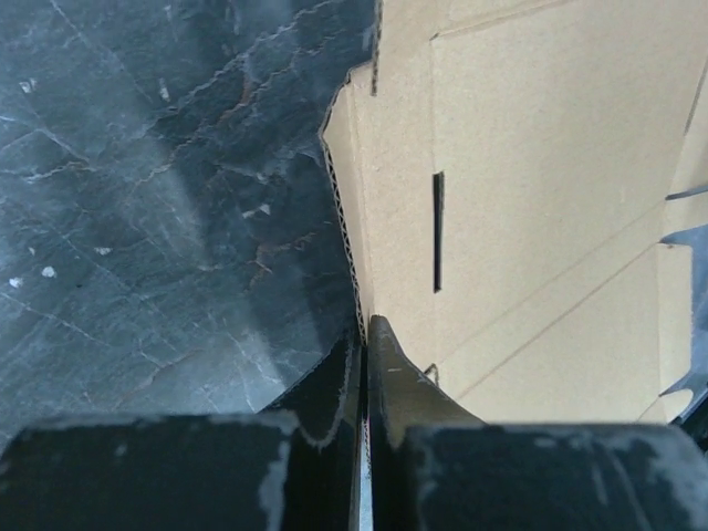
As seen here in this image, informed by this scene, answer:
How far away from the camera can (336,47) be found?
0.504ft

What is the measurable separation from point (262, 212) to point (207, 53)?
0.048 meters

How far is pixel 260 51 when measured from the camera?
14.1 cm

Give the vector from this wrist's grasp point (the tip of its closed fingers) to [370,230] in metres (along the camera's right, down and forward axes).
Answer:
(0.002, -0.031, 0.013)

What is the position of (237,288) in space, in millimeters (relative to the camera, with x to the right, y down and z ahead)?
(-37, 7, 153)

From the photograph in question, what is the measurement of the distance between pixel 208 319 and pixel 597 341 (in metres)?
0.238

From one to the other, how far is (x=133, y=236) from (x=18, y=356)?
4.1 centimetres

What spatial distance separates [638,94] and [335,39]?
167 mm

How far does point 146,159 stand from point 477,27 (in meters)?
0.121

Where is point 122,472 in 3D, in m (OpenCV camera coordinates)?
(-0.015, 0.014, 0.032)

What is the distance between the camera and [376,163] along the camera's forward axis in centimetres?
15.3

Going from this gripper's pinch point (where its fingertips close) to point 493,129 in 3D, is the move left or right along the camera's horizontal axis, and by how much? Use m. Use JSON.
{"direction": "right", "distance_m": 0.051}

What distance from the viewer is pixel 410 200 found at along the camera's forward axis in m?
0.167

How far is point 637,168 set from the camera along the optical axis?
0.837 feet

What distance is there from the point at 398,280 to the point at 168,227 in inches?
3.17

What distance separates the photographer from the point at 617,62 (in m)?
0.213

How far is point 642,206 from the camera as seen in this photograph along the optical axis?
0.271 m

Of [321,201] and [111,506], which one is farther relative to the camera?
[321,201]

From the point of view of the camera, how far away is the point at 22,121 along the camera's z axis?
11.5 centimetres

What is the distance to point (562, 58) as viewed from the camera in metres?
0.194

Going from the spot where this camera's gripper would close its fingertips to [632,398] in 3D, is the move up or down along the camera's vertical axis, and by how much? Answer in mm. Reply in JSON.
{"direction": "down", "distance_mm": 76}

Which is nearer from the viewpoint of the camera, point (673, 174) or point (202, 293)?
point (202, 293)

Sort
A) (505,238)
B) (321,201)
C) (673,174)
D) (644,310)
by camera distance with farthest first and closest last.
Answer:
1. (644,310)
2. (673,174)
3. (505,238)
4. (321,201)

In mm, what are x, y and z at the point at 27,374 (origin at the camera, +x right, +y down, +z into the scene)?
(-85, 28, 127)

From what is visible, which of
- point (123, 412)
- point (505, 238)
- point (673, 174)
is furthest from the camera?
point (673, 174)

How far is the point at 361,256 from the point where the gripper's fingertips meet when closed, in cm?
2.8
